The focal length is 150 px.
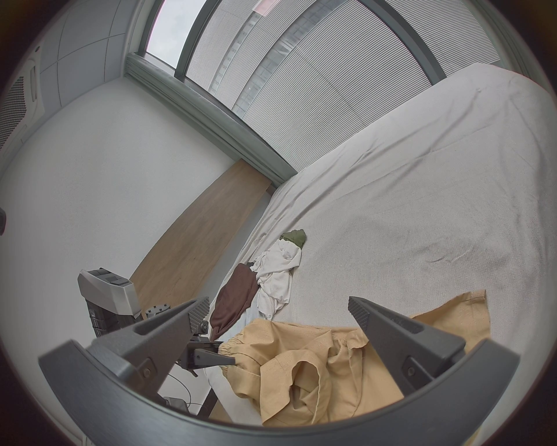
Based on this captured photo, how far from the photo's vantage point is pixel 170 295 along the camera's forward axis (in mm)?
711

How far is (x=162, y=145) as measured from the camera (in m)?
1.002

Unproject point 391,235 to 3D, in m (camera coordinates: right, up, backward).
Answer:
(0.240, -0.025, -0.271)

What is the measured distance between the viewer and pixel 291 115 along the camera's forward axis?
104.1 cm

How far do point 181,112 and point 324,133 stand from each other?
1.388 m

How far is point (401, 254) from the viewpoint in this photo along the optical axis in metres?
0.230

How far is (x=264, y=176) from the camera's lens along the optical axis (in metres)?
1.455

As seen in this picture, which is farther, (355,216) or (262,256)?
(262,256)

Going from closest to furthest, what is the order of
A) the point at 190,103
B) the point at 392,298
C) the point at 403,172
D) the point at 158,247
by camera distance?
1. the point at 392,298
2. the point at 403,172
3. the point at 158,247
4. the point at 190,103

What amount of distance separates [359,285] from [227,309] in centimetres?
48.0

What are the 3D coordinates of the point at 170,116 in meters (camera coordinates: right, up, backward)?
(-1.080, 1.074, -1.108)

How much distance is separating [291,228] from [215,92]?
1.477 m

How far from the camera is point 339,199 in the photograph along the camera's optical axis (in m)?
0.514

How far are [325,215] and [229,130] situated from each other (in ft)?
3.762

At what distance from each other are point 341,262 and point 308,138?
1117mm

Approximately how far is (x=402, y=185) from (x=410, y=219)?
0.389 ft

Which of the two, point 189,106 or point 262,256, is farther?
point 189,106

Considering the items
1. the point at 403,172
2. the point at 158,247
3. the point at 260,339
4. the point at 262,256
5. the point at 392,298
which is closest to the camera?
the point at 392,298

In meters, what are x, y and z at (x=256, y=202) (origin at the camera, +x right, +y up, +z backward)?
(-0.188, 0.181, -1.287)

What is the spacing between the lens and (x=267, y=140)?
1274 millimetres

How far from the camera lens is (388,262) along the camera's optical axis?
0.244m

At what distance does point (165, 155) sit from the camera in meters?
0.999
